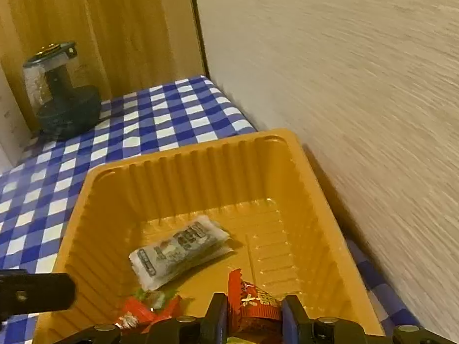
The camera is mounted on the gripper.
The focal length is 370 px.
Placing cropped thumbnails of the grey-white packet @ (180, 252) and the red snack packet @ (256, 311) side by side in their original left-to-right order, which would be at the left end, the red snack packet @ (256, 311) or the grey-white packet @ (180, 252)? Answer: the grey-white packet
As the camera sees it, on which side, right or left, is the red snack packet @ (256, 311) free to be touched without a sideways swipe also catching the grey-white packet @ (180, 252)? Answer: right
